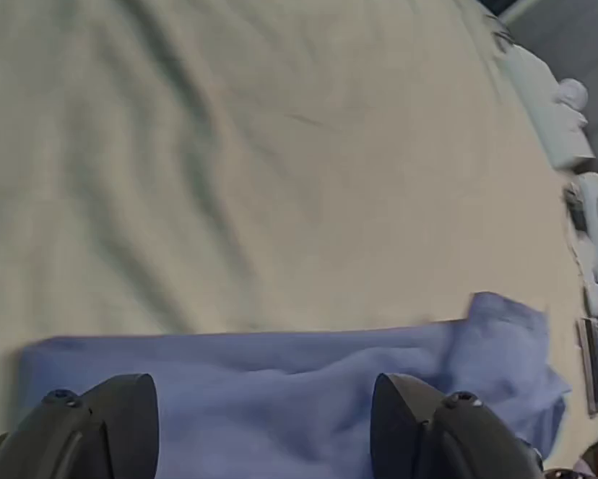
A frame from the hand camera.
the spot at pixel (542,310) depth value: 0.487 m
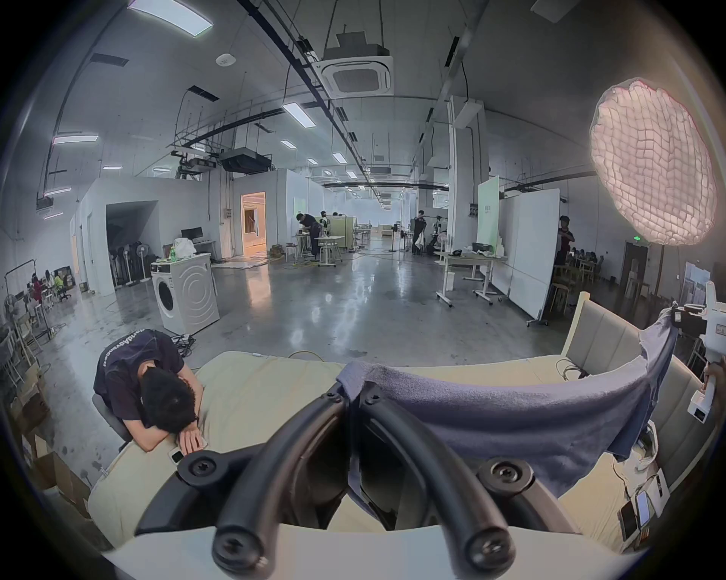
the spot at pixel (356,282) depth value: 4.158 m
